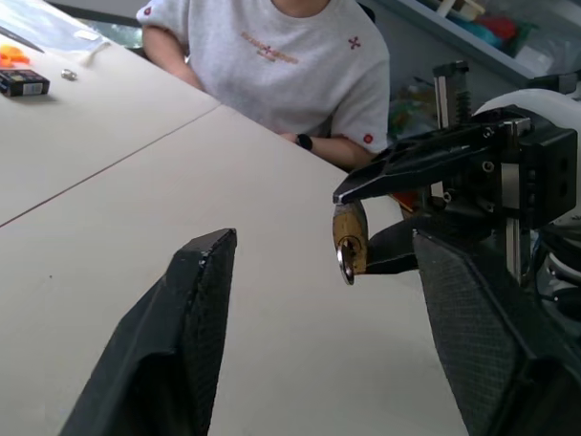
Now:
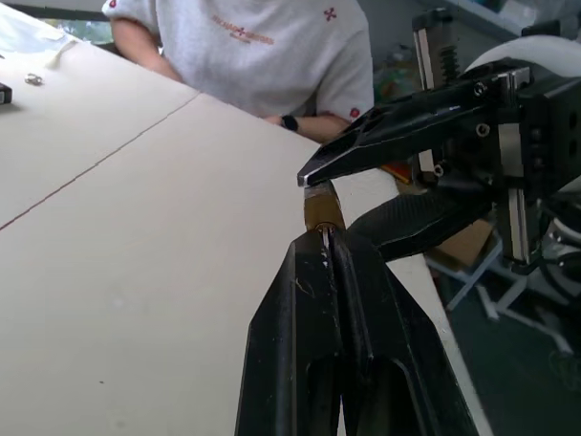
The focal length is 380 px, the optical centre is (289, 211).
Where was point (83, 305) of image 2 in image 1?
[102, 291]
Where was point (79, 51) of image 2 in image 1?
[112, 52]
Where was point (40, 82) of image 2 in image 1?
[74, 78]
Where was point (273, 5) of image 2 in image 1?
[301, 28]
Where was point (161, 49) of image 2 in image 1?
[187, 58]
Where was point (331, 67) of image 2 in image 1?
[350, 92]
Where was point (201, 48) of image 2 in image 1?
[226, 61]
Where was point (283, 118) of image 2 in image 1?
[298, 136]
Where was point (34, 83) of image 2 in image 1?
[69, 78]
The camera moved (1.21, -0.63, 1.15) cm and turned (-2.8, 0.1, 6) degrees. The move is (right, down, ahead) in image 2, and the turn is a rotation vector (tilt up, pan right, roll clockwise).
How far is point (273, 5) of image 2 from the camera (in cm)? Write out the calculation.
In image 1: (301, 28)
Lens distortion: small
With the camera's turn undone = (301, 28) rotated by (2.8, -0.1, -6) degrees = (280, 4)
Parallax in x = 280 - 273 = 7 px, too small to triangulate
Depth: about 70.7 cm
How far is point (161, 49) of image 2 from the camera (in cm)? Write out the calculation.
In image 1: (187, 58)
Lens distortion: small
With the camera's turn undone = (187, 58) rotated by (2.8, -0.1, -6) degrees = (167, 48)
Parallax in x = 167 - 161 = 6 px, too small to triangulate
Depth: about 78.9 cm
